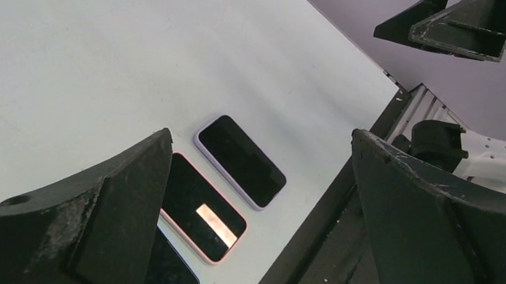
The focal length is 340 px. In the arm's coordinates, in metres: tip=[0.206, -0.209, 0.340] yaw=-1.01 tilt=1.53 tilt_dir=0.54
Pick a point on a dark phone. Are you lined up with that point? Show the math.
Dark phone: at (171, 281)
Where the gripper would land, going straight down: (152, 268)
Gap right in the image ≈ 0.023 m
Gap up in the image ≈ -0.014 m
Image right, in the arm's axes = (cos(yaw), sin(yaw)) = (cos(-1.01), sin(-1.01)) = (0.532, -0.847)
Image up, in the arm's axes = (-sin(yaw), cos(yaw)) = (0.847, 0.532)
Move = gap right × image right + gap up × image up = 0.023 × (0.532, -0.847) + (-0.014) × (0.847, 0.532) = (0.000, -0.027) m
Goal = tip + move = (0.206, -0.209) + (0.000, -0.027) = (0.206, -0.236) m
Length of the move = √(0.000² + (-0.027)²) = 0.027 m
Lined up (within 0.02 m)? 0.027 ≥ 0.02, so no
